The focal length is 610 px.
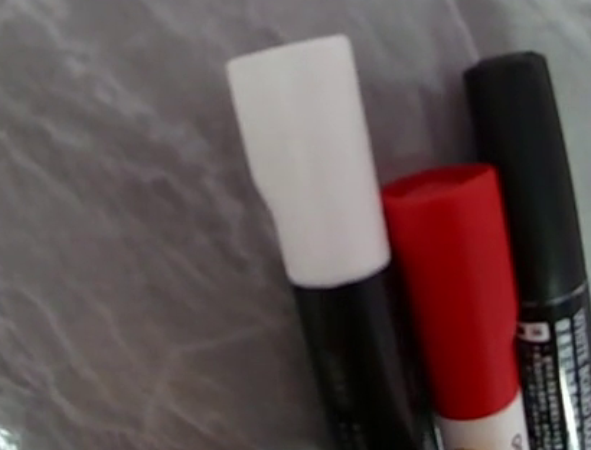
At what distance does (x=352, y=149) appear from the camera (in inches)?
3.09

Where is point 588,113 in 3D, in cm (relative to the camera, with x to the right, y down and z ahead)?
(5.3, -2.0, 10.0)

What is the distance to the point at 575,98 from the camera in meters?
0.099

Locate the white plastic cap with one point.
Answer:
(307, 157)

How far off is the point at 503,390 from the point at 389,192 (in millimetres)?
37

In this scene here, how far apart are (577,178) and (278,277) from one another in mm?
57

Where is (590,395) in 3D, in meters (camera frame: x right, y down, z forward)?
(0.051, 0.031, 0.093)

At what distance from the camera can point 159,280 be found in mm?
88

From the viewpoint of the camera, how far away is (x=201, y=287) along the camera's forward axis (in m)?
0.090

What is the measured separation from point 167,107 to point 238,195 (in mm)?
16

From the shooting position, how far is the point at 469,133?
95 mm

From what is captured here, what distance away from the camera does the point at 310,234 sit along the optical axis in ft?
0.259

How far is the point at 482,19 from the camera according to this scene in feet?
0.300

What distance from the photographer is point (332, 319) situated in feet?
0.268

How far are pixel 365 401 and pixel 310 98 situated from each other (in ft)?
0.142

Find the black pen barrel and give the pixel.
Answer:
[365, 403]
